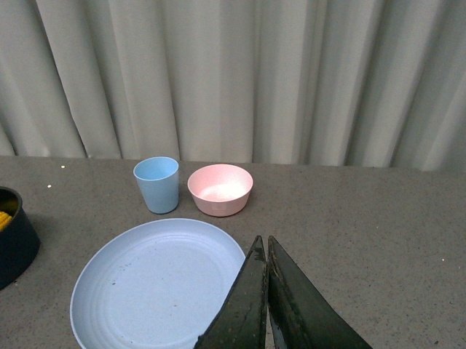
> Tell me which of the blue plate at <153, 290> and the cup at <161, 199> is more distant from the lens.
the cup
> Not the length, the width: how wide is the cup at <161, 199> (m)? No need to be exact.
0.07 m
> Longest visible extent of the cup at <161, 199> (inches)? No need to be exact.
4 in
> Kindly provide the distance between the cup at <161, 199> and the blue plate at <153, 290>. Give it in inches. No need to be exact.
6 in
